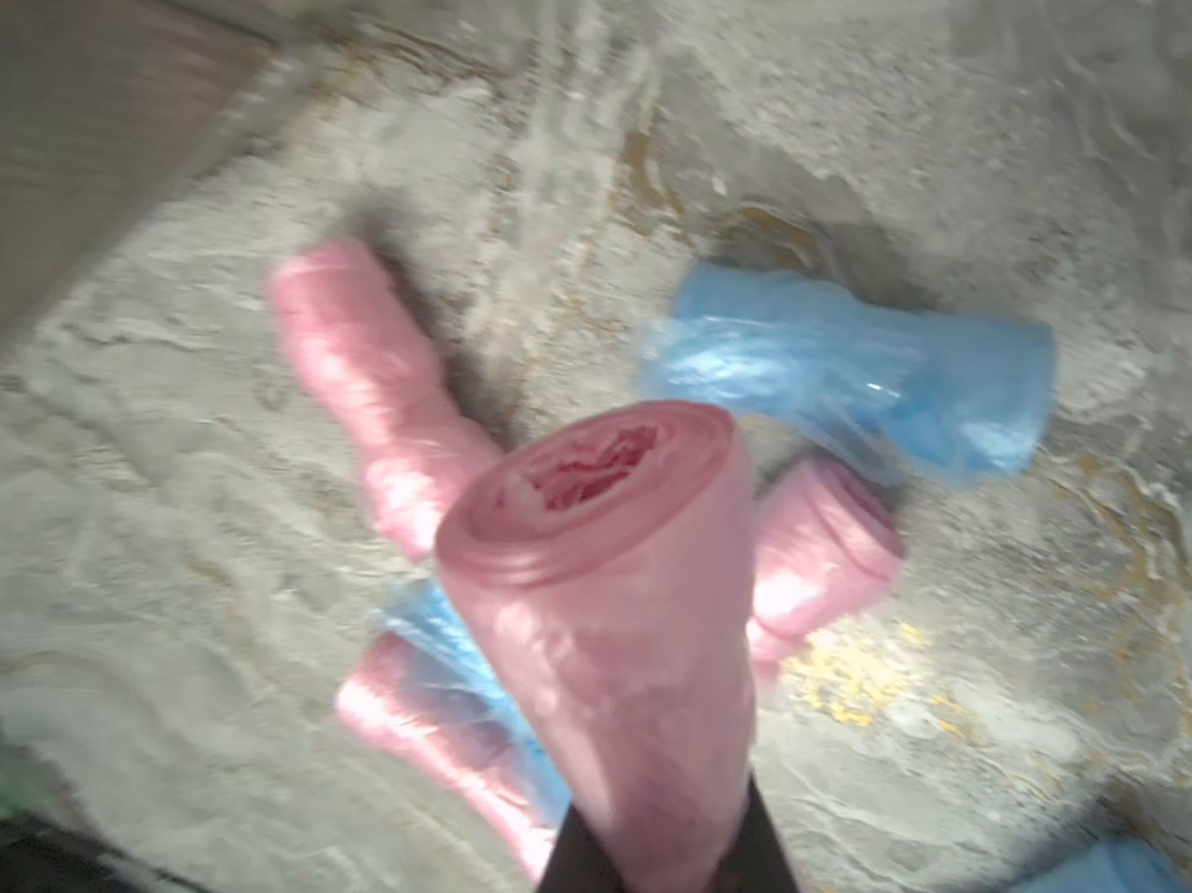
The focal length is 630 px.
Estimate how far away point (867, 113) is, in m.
0.18
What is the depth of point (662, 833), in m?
0.07
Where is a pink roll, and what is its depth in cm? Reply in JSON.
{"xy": [366, 359], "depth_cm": 20.4}
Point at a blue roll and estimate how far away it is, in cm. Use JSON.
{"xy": [925, 387], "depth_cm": 15.4}
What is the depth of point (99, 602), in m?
0.30
